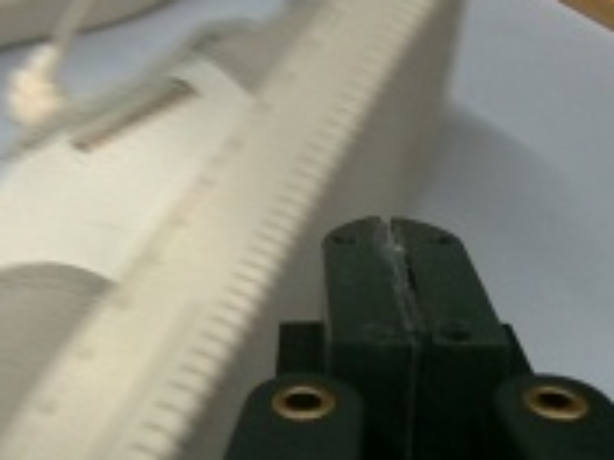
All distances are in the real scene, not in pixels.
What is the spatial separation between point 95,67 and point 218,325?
179mm

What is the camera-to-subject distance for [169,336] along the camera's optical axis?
0.10m

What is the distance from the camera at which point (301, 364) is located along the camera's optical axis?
0.09m

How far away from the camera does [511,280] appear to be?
197 millimetres

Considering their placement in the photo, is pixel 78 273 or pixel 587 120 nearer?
pixel 78 273

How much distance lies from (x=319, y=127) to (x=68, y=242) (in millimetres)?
49

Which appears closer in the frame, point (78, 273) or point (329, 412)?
point (329, 412)

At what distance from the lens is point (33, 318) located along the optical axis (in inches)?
4.32

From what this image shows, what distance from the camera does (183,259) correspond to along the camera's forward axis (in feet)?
0.36

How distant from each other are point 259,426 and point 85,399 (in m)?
0.03

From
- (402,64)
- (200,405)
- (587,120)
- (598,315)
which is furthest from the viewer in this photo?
(587,120)

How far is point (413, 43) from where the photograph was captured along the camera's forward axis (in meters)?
0.17

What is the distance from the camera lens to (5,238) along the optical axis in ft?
0.40

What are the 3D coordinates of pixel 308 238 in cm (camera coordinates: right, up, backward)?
(0.0, -0.1, -12.3)

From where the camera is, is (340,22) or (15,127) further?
(15,127)

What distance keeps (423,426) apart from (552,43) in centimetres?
21.2

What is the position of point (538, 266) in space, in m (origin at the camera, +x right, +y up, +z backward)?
(0.061, -0.010, -0.200)

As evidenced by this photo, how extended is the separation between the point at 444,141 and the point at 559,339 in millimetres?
72

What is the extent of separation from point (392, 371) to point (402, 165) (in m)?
0.12

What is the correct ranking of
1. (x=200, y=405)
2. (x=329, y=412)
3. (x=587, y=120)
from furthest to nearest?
(x=587, y=120), (x=200, y=405), (x=329, y=412)

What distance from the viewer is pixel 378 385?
7.9 centimetres

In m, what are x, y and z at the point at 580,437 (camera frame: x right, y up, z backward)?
(0.024, -0.018, -0.065)

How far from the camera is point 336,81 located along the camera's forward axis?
152mm
